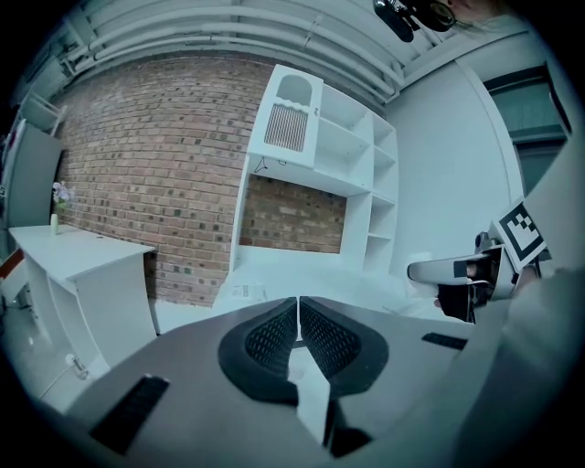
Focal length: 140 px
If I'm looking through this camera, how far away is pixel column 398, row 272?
106.0 cm.
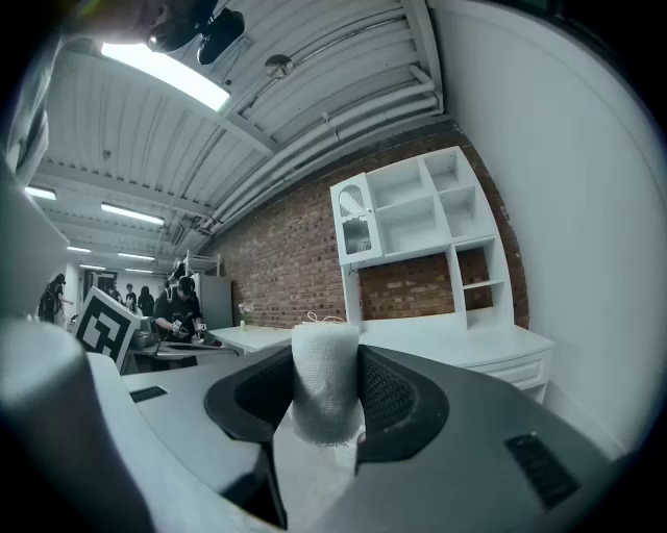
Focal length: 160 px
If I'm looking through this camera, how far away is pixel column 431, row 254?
106.5 cm.
